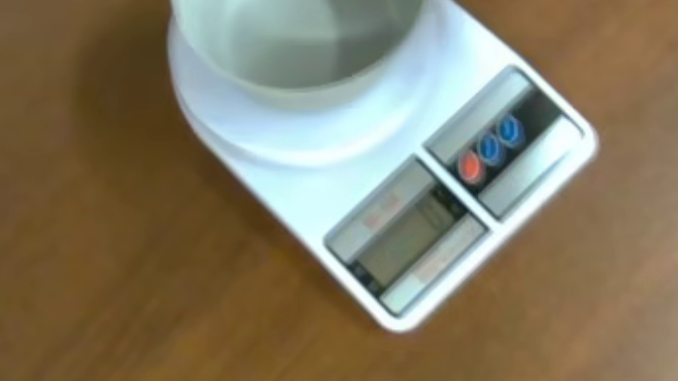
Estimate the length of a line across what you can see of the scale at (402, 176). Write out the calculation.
True span ≈ 15.3 cm
Edge pixels: (265, 204), (464, 10)
Apparent span = √((464 - 265)² + (204 - 10)²) = 278 px
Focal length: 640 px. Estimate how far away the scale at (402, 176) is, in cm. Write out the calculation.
Distance = focal length × true span / apparent span = 640 × 15.3 / 278 = 35.2 cm
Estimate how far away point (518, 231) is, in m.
0.344
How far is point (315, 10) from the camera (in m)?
0.337
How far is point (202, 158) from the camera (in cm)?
37.1
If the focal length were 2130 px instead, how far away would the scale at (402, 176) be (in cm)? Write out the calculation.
Distance = focal length × true span / apparent span = 2130 × 15.3 / 278 = 117.2 cm
